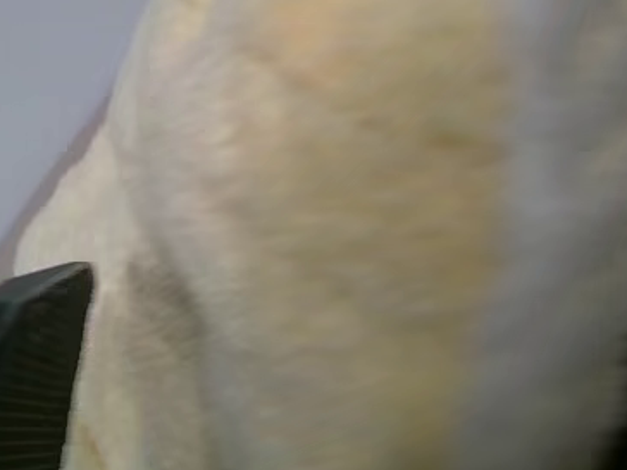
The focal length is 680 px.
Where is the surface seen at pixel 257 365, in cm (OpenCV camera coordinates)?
(-0.5, 1.2, 6.2)

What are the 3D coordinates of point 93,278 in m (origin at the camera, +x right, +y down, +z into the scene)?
(-0.030, 0.006, 0.091)

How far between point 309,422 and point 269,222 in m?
0.02

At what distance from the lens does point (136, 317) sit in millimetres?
97

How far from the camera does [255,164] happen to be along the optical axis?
6.1cm

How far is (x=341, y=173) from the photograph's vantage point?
0.191 feet

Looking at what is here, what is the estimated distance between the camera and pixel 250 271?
0.06 m

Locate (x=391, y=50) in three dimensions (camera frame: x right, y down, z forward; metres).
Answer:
(0.006, -0.015, 0.057)

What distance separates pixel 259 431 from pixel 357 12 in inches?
1.53

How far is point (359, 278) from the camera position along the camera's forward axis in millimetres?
58

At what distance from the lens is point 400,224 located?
0.189 ft

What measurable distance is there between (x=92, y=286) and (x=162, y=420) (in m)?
0.02

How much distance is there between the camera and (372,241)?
5.8 cm

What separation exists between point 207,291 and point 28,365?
0.02 m

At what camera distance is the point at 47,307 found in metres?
0.07

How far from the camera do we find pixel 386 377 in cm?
5.9

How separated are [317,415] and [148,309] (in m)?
0.04
